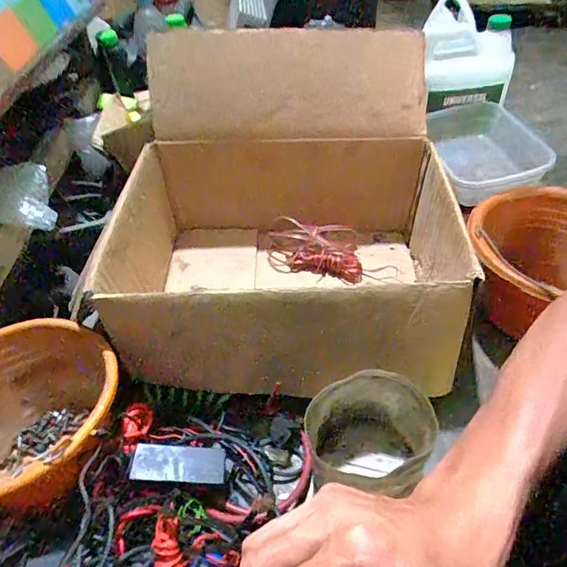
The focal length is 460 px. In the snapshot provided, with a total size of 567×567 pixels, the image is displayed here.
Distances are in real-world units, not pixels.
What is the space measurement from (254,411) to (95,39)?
0.893 m

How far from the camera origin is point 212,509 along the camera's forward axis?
22.18 inches

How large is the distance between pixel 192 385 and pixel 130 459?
0.392 ft

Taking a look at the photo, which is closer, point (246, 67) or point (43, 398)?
point (43, 398)

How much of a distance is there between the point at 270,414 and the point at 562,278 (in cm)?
55.3

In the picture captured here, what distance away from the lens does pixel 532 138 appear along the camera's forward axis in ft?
3.128

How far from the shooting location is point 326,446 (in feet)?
2.131

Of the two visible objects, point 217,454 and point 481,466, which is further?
point 217,454

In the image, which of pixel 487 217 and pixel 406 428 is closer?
pixel 406 428

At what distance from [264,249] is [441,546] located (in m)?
0.702

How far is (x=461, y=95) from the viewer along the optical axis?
2.796 ft

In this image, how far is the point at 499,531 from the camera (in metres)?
0.232

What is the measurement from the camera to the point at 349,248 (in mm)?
866

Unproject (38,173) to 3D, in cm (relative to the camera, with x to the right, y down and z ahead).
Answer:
(-38.6, -17.3, 71.8)

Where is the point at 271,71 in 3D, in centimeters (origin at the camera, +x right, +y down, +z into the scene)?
(-2.1, -36.9, 79.2)

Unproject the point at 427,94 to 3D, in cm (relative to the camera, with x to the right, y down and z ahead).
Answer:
(26.0, -34.1, 82.2)

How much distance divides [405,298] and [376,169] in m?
0.387

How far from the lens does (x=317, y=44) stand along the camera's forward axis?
0.714 metres

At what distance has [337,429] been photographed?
0.637m

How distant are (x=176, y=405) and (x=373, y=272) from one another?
0.411 m

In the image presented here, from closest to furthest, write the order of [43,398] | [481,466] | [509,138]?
[481,466] → [43,398] → [509,138]

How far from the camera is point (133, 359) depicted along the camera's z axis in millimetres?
614

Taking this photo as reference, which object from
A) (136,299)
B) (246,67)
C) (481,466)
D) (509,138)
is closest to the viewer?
(481,466)
